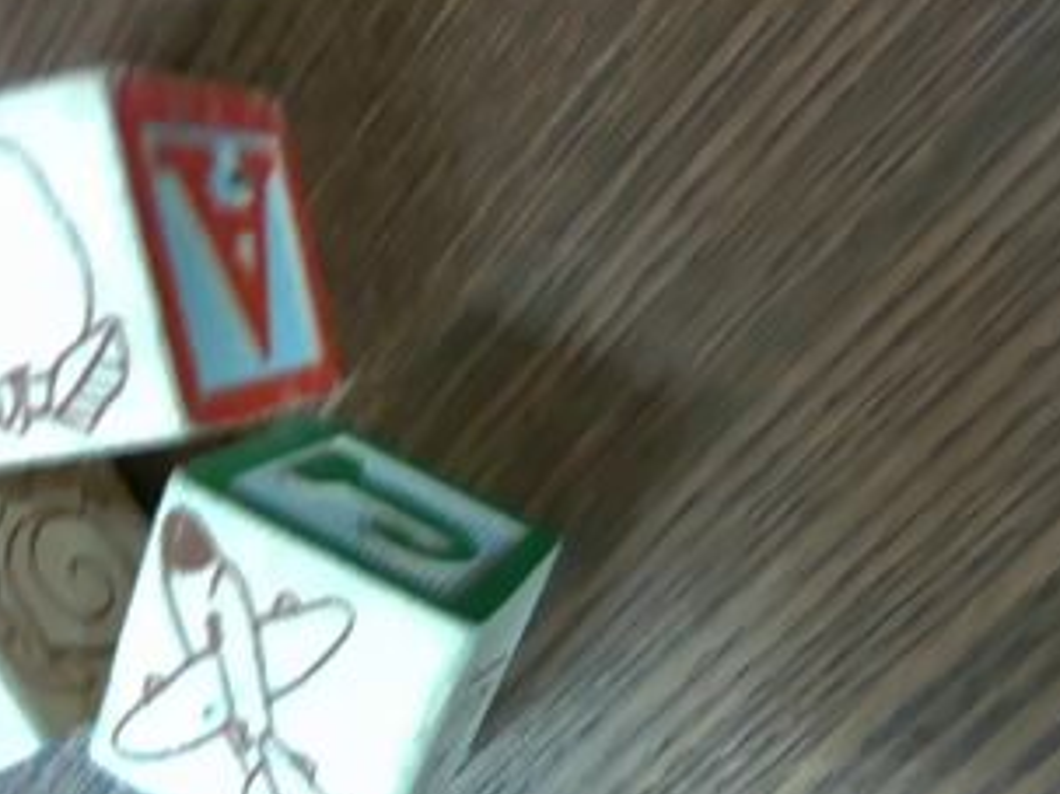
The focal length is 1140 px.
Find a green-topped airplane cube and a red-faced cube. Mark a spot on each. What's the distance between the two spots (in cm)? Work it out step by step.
Green-topped airplane cube: at (320, 652), depth: about 9.7 cm
Red-faced cube: at (82, 267), depth: about 9.1 cm
Difference in the image plane: about 3.6 cm
Depth difference = 9.7 - 9.1 = 0.6 cm
Total distance = sqrt(difference in the image plane^2 + depth difference^2) = sqrt(3.6^2 + 0.6^2) = 3.6 cm
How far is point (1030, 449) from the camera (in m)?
0.109
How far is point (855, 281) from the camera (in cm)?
10.8
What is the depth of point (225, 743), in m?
0.100
